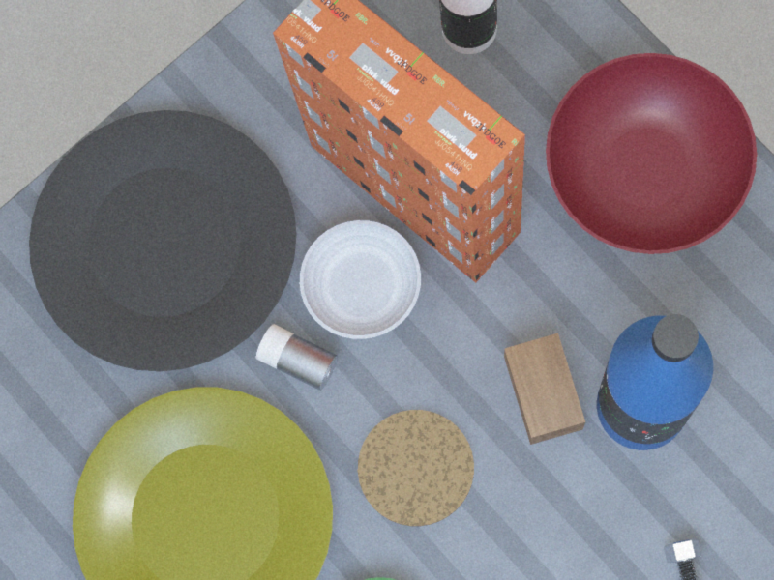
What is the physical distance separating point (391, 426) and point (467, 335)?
0.101m

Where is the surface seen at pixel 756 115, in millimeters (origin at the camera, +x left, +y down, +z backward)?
(-514, -243, -2558)

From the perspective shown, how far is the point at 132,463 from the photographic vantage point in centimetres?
153.9

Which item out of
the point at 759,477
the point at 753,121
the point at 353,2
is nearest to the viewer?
the point at 353,2

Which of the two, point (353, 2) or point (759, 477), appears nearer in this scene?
point (353, 2)

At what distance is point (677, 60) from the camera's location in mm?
1546

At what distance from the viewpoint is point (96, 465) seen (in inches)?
60.33

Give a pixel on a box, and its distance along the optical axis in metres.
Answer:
[405,130], 1.303 metres

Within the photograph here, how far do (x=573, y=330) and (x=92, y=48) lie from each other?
1290mm

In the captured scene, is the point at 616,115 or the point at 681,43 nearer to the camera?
the point at 616,115

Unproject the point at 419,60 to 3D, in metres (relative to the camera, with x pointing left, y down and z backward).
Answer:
(-0.023, -0.164, -1.313)

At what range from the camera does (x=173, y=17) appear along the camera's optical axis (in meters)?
2.641

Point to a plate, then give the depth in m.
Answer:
[163, 241], 1.585 m

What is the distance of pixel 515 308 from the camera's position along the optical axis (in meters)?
1.557

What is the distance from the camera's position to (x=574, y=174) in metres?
1.564

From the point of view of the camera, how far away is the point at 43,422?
1.560 m

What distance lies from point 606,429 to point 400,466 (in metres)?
0.174

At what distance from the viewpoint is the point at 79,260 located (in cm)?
158.2

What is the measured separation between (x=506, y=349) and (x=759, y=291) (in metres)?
0.225
